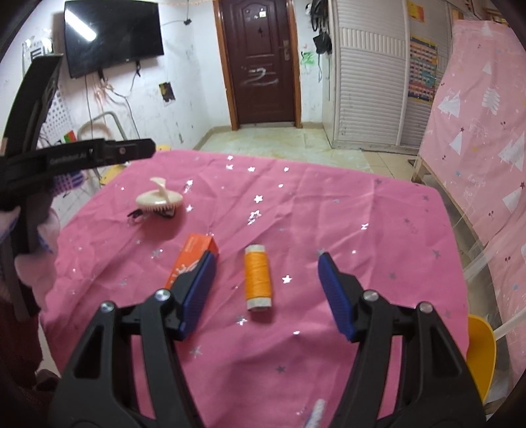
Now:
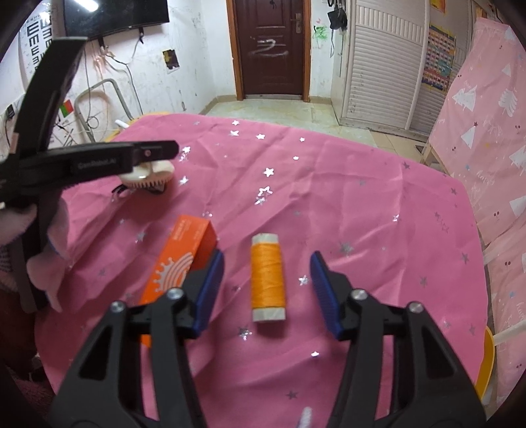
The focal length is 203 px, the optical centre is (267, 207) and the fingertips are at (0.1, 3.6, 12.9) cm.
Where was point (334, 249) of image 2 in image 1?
[311, 254]
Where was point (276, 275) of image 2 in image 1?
[263, 274]
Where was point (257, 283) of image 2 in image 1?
[249, 280]
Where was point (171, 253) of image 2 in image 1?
[183, 261]
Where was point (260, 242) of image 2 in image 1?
[251, 251]
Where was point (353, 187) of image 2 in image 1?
[328, 205]
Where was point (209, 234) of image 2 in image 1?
[212, 246]
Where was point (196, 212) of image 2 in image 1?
[201, 233]
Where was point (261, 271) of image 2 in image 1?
[252, 271]
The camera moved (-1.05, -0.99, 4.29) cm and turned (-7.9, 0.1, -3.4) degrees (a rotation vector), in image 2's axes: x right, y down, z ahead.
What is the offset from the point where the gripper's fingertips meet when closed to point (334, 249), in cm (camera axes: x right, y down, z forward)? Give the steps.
In image 1: (311, 254)
Lens distortion: too large to triangulate
Estimated depth ~ 13.8 cm
Right of the camera ~ 4.8 cm
Down from the camera ~ 3.0 cm
From the fingertips = (right, down, depth) - fingertips = (4.8, 3.0, 13.8) - (0.1, 3.6, 12.9) = (4.7, -0.6, 0.9) cm
Between the fingers? maybe
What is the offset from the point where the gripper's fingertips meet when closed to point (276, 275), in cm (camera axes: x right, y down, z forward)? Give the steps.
In image 1: (263, 274)
Lens distortion: small
With the camera's turn undone = (263, 274) rotated by (7.9, -0.1, 3.4) degrees = (260, 244)
Shift in y = 244 - 275 = -31 px
Pixels from centre = 244 - 207 = 37 px
Depth = (focal length * move down - pixels from centre * move ahead) / shift = (203 * (-0.99) - 37 * 4.29) / (-31) = (-200.97 - 158.73) / (-31) = -359.7 / (-31) = 11.6 cm
Right of the camera = (x - centre x) * depth / focal length = (276 - 267) * 11.6 / 203 = 0.5 cm
Down from the camera = (y - centre y) * depth / focal length = (275 - 207) * 11.6 / 203 = 3.9 cm
From the fingertips = (right, down, depth) - fingertips = (0.5, 3.9, 11.6) - (0.1, 3.6, 12.9) = (0.4, 0.3, -1.3) cm
Between the fingers? yes
